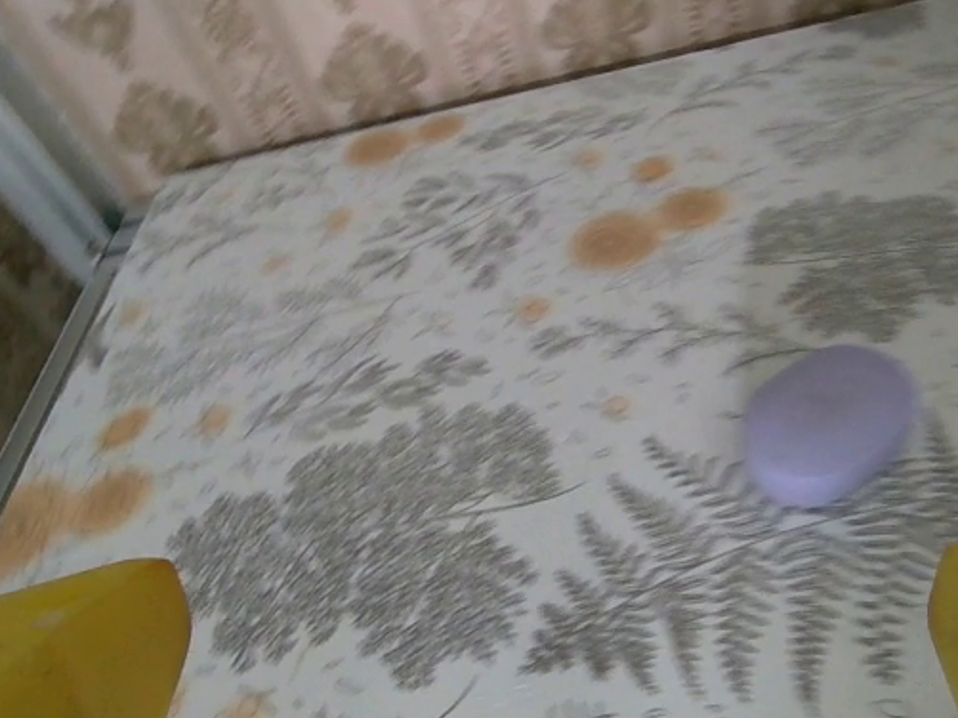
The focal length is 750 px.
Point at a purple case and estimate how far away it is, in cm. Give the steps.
Location: (833, 424)
Endpoints: (752, 478), (904, 369)
Apparent span = √((904 − 752)² + (478 − 369)²) = 187 px
True span ≈ 6.1 cm
Distance from the camera = focal length × true span ÷ apparent span = 750 × 6.1 ÷ 187 = 24.5 cm
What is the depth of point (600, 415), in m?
0.283
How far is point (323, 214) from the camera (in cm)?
41.6
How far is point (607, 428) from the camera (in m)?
0.278
